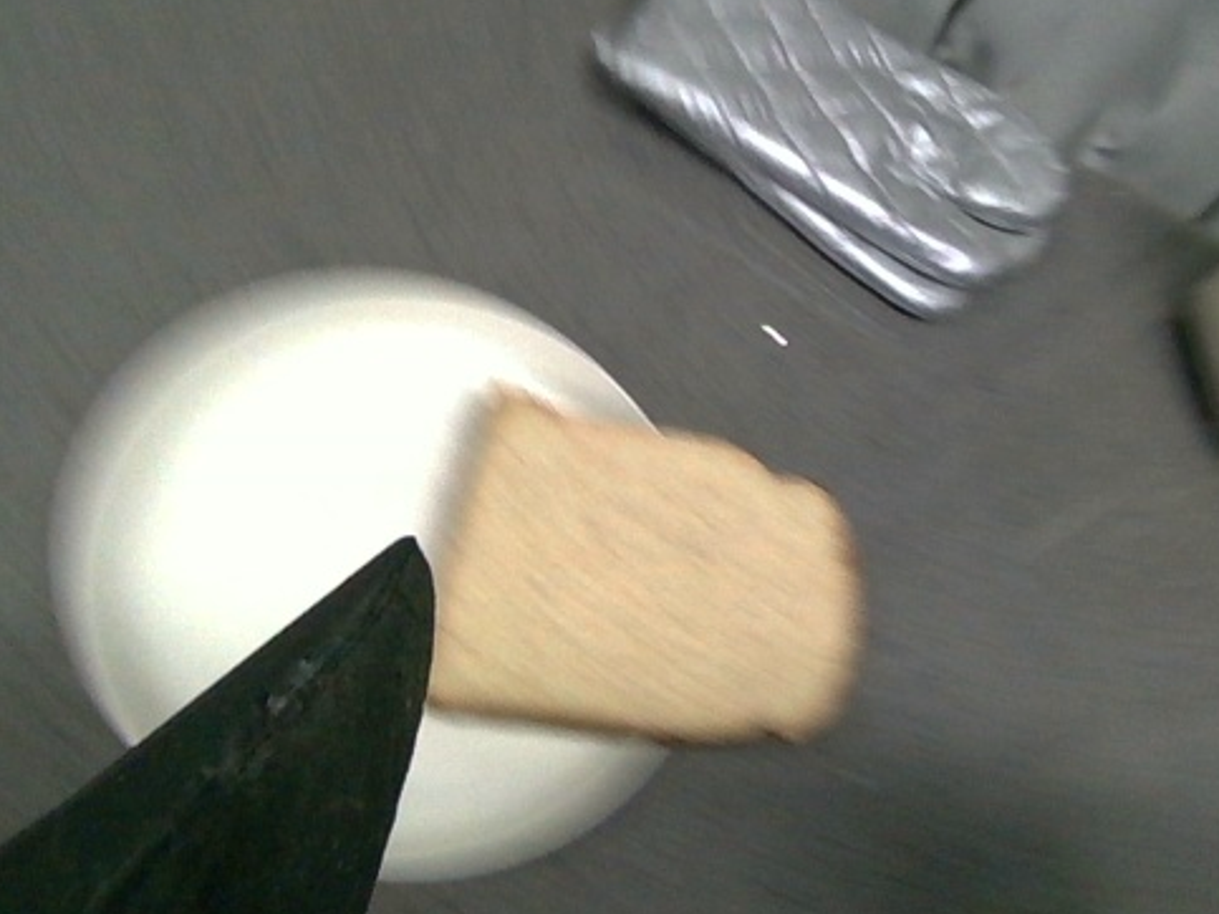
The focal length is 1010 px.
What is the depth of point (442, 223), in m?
0.39
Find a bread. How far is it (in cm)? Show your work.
Location: (644, 579)
Edge pixels: (442, 546), (862, 604)
Apparent size = √((862 - 442)² + (604 - 546)²) = 424 px
Actual size ≈ 14.0 cm
Distance = focal length × actual size / apparent size = 1010 × 14.0 / 424 = 33.3 cm
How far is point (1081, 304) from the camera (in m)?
0.60
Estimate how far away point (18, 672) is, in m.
0.25
